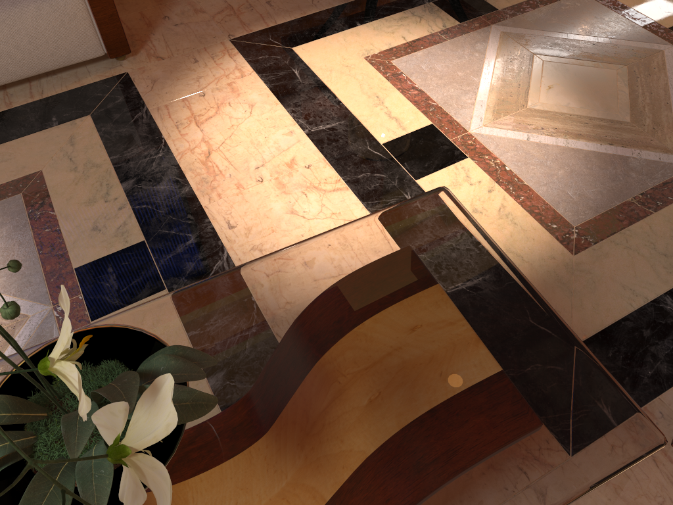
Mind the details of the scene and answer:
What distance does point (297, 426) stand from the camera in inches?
41.8

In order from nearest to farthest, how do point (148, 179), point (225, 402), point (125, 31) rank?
point (225, 402) < point (148, 179) < point (125, 31)

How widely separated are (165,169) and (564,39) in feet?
6.28

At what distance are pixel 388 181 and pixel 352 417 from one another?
122 centimetres

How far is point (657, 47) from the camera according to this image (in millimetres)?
2662

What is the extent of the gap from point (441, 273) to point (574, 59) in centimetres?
181

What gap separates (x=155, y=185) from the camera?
218cm

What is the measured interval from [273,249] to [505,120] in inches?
43.6

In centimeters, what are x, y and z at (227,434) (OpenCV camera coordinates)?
(-20, 37, 106)

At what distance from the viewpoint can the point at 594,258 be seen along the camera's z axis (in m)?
1.90

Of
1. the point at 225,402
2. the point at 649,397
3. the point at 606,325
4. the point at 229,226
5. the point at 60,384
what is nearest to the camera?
the point at 60,384

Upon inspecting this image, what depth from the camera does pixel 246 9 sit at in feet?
9.86

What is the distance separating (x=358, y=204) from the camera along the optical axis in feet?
6.84

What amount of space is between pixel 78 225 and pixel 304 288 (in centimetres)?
118

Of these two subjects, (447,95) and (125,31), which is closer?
(447,95)

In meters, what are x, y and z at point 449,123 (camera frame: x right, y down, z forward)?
(0.46, -0.43, 2.36)

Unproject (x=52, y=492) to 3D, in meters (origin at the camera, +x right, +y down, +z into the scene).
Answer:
(-0.39, 0.36, 0.80)

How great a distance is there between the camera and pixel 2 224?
6.83ft

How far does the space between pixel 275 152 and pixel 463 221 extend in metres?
1.10

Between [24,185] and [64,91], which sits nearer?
[24,185]

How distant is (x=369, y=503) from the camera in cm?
97

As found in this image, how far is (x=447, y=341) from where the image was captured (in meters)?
1.16
